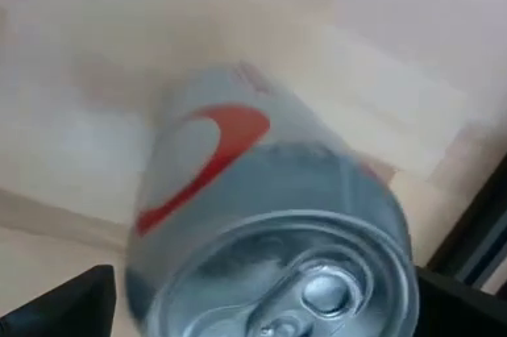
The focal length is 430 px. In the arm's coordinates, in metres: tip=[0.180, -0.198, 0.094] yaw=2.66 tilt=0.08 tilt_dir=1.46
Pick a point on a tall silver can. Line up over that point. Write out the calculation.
Tall silver can: at (274, 302)
Going straight down, the gripper lands at: (267, 287)
Gap right in the picture ≈ -0.002 m
Gap up in the picture ≈ 0.012 m, ignoring height (the point only appears below the landing spot because of the viewpoint)
Picture right, in the arm's axes = (cos(yaw), sin(yaw)) = (cos(2.66), sin(2.66)) = (-0.886, 0.463)
Picture up, in the arm's axes = (-sin(yaw), cos(yaw)) = (-0.463, -0.886)
Move = gap right × picture right + gap up × picture up = -0.002 × (-0.886, 0.463) + 0.012 × (-0.463, -0.886) = (-0.004, -0.012) m
Goal = tip + move = (0.180, -0.198) + (-0.004, -0.012) = (0.176, -0.210) m
Length of the move = √((-0.004)² + (-0.012)²) = 0.013 m
Lined up before the move (within 0.02 m)? 0.013 < 0.02, so yes
